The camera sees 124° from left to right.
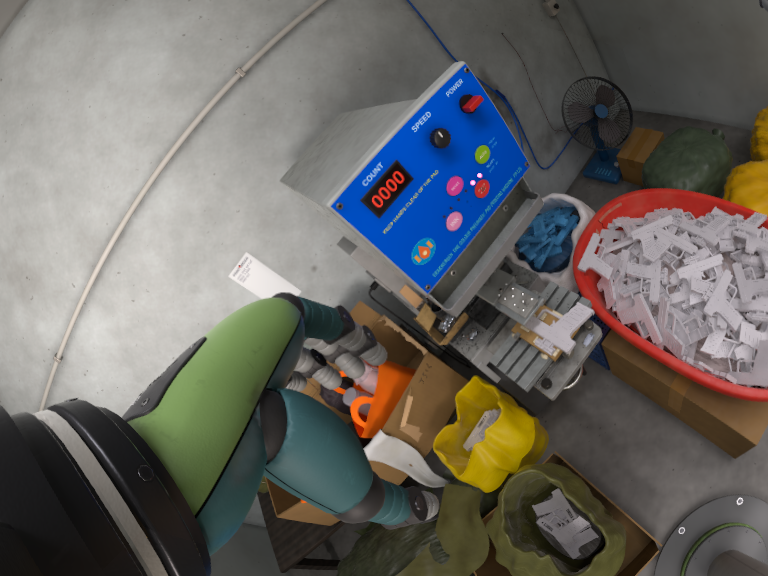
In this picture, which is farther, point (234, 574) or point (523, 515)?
point (234, 574)

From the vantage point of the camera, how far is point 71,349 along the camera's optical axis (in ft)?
3.572

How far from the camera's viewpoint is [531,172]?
182.5cm

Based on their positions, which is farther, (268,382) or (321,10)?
(321,10)

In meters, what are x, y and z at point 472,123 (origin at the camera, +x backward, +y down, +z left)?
(-0.536, -0.275, -0.148)

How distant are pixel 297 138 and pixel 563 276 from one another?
111.7 centimetres

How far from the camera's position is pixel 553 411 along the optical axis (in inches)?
55.07

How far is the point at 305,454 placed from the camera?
0.089 metres

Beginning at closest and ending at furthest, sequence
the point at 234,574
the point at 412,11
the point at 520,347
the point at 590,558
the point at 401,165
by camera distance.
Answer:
the point at 401,165, the point at 520,347, the point at 590,558, the point at 412,11, the point at 234,574

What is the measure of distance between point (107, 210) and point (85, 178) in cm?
15.6

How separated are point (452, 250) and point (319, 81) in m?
0.998

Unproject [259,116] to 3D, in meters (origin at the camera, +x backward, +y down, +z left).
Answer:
(-1.149, -0.635, 0.461)

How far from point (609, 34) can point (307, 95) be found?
1.974 meters

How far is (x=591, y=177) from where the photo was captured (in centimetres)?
188.9

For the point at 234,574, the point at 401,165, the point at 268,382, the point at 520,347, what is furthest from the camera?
the point at 234,574

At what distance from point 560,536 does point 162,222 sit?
181.8 centimetres

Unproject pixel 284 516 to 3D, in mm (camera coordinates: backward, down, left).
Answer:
(-1173, 914, 398)

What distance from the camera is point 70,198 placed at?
3.008ft

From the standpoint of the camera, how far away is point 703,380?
0.631m

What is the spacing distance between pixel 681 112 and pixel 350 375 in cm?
270.4

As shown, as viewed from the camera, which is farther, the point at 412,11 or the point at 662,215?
the point at 412,11

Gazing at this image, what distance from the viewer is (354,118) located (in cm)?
87.5

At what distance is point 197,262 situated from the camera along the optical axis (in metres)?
1.250
